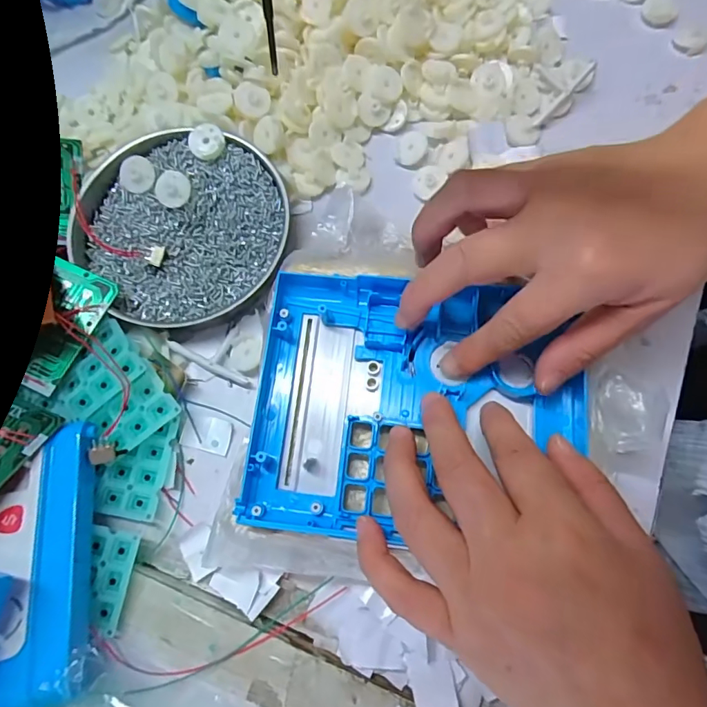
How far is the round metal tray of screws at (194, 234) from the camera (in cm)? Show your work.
Edges: (66, 227), (289, 227)
Physical span ≈ 14.3 cm
Apparent span = 289 − 66 = 223 px
Focal length ≈ 480 px
Distance from the camera = focal length × physical span ÷ apparent span = 480 × 14.3 ÷ 223 = 30.8 cm
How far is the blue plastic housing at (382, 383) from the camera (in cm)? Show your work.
Edges: (252, 419), (589, 417)
Physical span ≈ 17.6 cm
Apparent span = √((589 − 252)² + (419 − 417)²) = 337 px
Distance from the camera = focal length × physical span ÷ apparent span = 480 × 17.6 ÷ 337 = 25.1 cm
